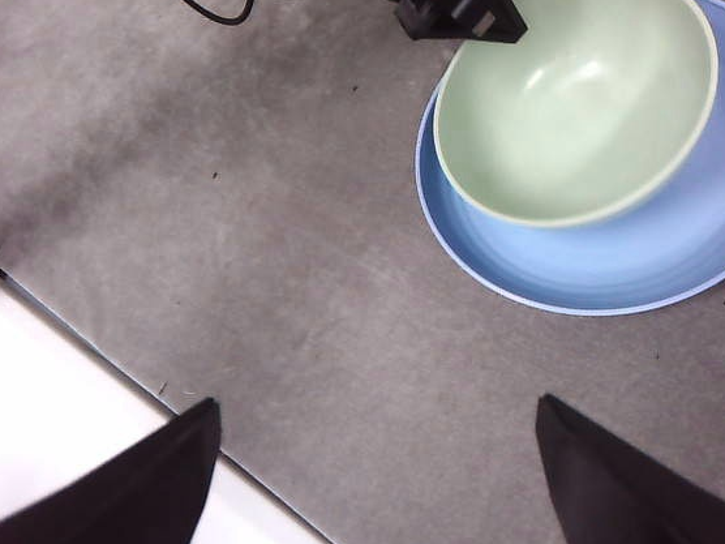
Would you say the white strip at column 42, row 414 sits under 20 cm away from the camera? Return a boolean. False
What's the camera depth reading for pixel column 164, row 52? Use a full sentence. The depth of pixel column 164, row 52 is 50 cm.
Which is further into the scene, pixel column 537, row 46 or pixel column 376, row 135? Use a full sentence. In this photo, of pixel column 537, row 46 and pixel column 376, row 135, the more distant one is pixel column 376, row 135.
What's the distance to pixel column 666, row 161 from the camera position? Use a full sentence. Looking through the camera, pixel column 666, row 161 is about 29 cm away.
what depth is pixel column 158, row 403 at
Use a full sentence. The scene depth at pixel column 158, row 403 is 40 cm.
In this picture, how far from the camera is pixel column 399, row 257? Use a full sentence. Judging by eye, pixel column 399, row 257 is 37 cm from the camera.
